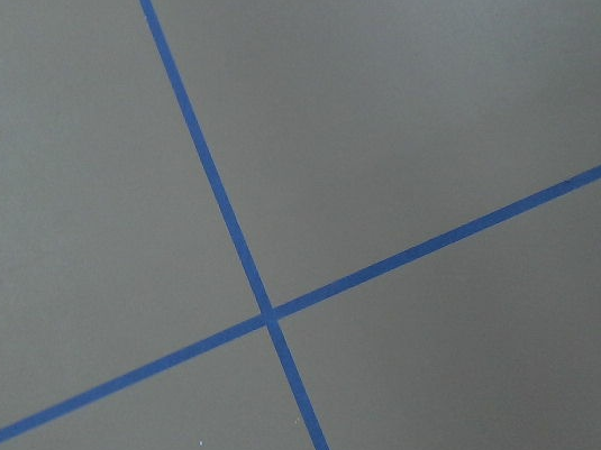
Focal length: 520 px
[INFO] the point at (107, 83) depth: 18 inches.
[INFO] camera depth of the point at (507, 94): 18 inches.
[INFO] the point at (552, 360) depth value: 16 inches.
[INFO] the point at (491, 30) depth value: 18 inches.
